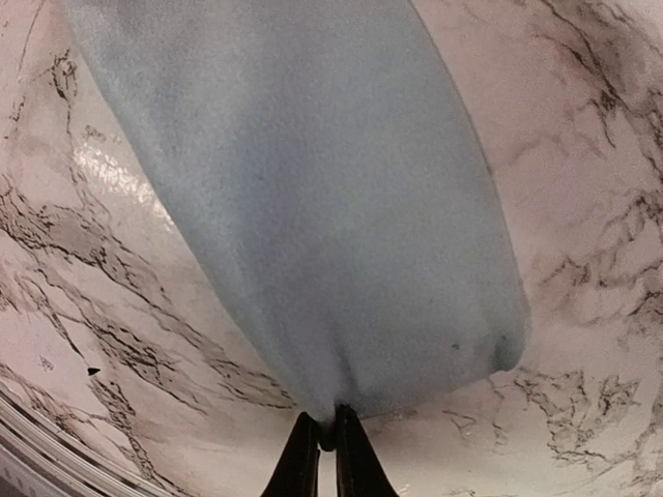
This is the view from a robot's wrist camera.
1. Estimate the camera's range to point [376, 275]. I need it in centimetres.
7.9
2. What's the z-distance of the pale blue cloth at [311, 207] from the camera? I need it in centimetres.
7.5
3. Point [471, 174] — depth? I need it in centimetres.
7.2
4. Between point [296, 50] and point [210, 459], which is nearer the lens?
point [296, 50]
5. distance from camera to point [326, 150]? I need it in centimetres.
7.1
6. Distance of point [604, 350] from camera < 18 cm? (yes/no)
yes
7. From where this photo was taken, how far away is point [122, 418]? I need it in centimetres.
9.9
